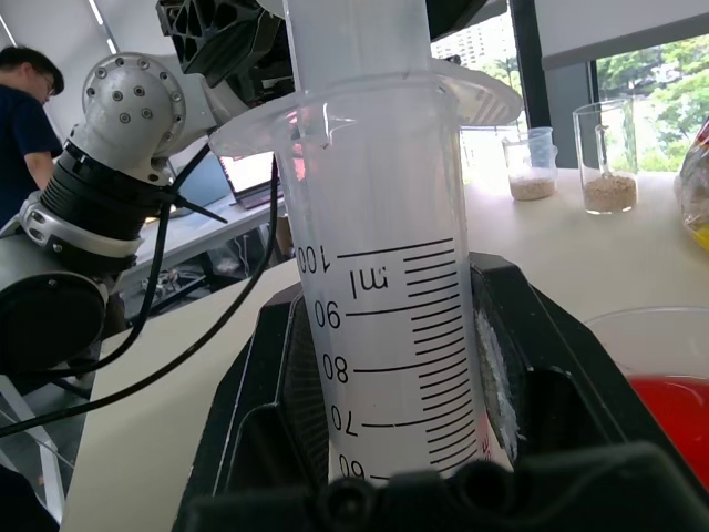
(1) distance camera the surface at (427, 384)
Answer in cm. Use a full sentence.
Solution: From the viewpoint of this photo, the surface at (427, 384) is 7.6 cm away.
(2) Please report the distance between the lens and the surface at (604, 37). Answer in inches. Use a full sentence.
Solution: The surface at (604, 37) sits 31.0 in from the camera.
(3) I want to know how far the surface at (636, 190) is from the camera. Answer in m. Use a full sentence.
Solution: In camera coordinates, the surface at (636, 190) has a depth of 0.489 m.
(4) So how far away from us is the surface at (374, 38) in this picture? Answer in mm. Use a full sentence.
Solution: The camera is separated from the surface at (374, 38) by 74 mm.
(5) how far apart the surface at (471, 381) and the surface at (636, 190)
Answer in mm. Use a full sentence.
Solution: The segment joining the surface at (471, 381) and the surface at (636, 190) has a length of 521 mm.
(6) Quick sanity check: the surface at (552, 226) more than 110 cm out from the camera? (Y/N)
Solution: N.
